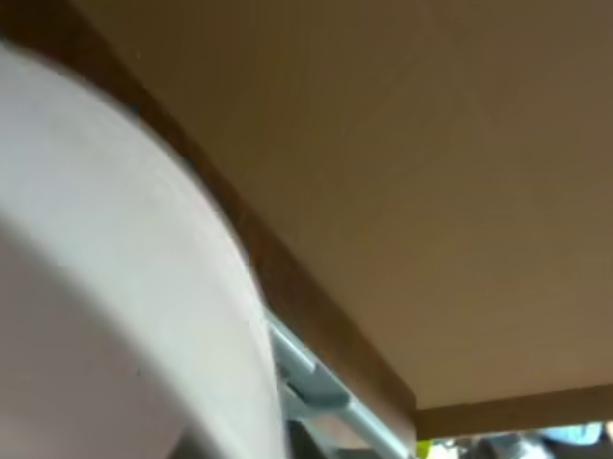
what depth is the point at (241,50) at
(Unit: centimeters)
~35.2 centimeters
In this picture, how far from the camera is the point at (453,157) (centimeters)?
~38.7 centimeters
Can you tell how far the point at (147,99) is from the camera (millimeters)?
~376 millimeters
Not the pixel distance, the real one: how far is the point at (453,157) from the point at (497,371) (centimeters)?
~25.5 centimeters
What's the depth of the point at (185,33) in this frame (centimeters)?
~34.8 centimeters
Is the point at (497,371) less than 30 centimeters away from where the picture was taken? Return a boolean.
false
